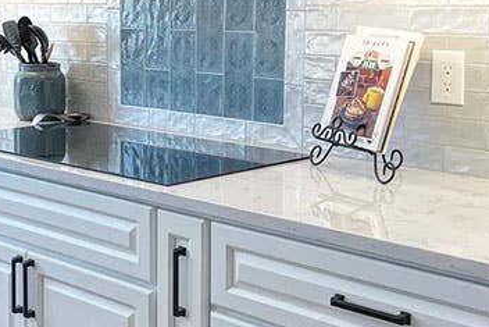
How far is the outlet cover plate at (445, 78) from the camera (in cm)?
204.9
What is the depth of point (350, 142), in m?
2.096
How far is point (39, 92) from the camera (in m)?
2.904
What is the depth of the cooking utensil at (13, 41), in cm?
293.2
